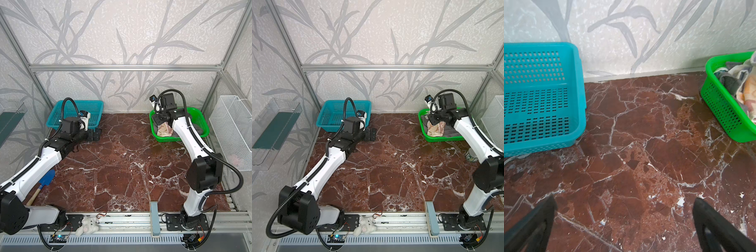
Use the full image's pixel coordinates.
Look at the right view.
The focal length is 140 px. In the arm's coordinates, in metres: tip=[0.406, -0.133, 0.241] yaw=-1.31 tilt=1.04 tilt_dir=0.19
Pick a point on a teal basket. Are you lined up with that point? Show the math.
Teal basket: at (509, 98)
Going straight down, the gripper lands at: (607, 217)
Gap right in the picture ≈ -0.278 m
Gap up in the picture ≈ 0.261 m
Picture right, in the arm's axes = (cos(yaw), sin(yaw)) = (cos(-1.31), sin(-1.31)) = (0.258, -0.966)
Picture up, in the arm's axes = (-sin(yaw), cos(yaw)) = (0.966, 0.258)
Move = gap right · picture right + gap up · picture up = -0.278 · (0.258, -0.966) + 0.261 · (0.966, 0.258) = (0.180, 0.336) m
Goal = tip + move = (0.406, -0.133) + (0.180, 0.336) = (0.586, 0.203) m
Distance to move = √(0.180² + 0.336²) = 0.381 m
Lined up (within 0.02 m)? 0.381 ≥ 0.02, so no
